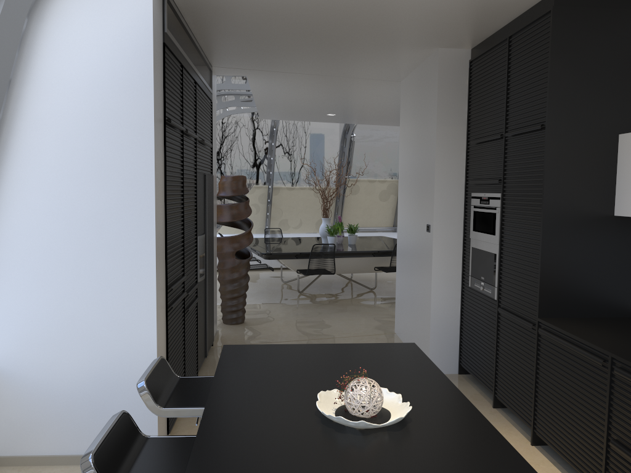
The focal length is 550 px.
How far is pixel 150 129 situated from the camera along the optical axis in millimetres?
3145

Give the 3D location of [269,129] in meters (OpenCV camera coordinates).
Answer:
(-0.92, -2.15, 10.91)

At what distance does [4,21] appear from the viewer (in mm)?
2964

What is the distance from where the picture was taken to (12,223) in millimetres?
3145

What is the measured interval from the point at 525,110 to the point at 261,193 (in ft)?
26.3

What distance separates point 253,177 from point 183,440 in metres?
9.46

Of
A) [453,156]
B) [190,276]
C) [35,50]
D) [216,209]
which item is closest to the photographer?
[35,50]

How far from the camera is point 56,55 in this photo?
3.08 meters

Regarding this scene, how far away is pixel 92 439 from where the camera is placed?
129 inches

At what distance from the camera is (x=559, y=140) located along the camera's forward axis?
3.43m

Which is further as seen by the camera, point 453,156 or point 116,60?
point 453,156

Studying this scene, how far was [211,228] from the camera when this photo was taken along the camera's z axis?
550 cm

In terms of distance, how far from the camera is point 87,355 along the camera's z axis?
323 centimetres

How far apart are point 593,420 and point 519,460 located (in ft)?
5.20

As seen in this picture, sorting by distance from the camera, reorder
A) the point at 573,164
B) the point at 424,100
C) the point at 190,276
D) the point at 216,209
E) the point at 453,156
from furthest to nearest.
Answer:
the point at 216,209 → the point at 424,100 → the point at 453,156 → the point at 190,276 → the point at 573,164

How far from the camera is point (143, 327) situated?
324 cm

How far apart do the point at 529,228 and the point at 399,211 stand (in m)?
2.62

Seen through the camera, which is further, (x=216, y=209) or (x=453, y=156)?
(x=216, y=209)

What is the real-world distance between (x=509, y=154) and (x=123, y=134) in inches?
104

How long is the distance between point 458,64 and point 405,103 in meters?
1.27

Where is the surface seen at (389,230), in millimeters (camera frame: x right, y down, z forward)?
(1691, -147, 12447)

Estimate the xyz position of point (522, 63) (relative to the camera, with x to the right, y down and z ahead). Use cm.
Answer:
(143, -119, 376)

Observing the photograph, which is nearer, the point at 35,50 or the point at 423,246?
the point at 35,50
